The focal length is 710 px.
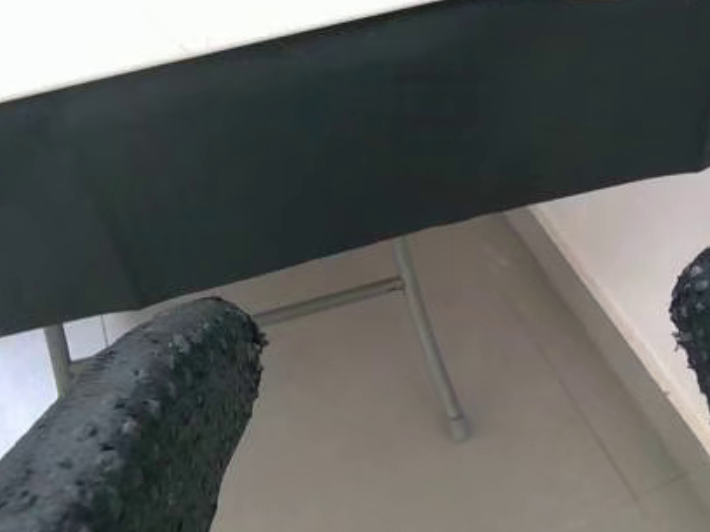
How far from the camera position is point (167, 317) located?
8.8 centimetres

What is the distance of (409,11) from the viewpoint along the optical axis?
28.1cm

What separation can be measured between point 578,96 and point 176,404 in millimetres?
300

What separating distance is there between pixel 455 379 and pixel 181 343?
0.92 metres

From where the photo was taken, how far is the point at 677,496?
85.6 centimetres

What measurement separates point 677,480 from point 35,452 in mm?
955

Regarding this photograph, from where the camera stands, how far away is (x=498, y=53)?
30.2 cm

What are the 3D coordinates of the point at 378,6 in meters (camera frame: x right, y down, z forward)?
(0.010, -0.101, 0.267)

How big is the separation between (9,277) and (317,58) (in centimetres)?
19.9

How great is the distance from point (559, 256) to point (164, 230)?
2.527 ft

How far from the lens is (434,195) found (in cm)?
37.2

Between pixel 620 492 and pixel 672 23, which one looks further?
pixel 620 492

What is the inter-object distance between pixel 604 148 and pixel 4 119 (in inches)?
11.13

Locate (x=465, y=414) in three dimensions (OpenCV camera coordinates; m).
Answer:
(0.153, 0.201, 0.941)

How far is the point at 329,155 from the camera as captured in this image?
13.13 inches

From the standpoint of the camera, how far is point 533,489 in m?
0.88

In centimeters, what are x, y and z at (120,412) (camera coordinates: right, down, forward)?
(-2.2, 1.4, 7.0)

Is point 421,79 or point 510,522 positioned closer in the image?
point 421,79

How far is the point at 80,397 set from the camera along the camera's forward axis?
2.87 inches

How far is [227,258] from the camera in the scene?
0.39 m

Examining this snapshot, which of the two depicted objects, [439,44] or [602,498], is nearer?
[439,44]
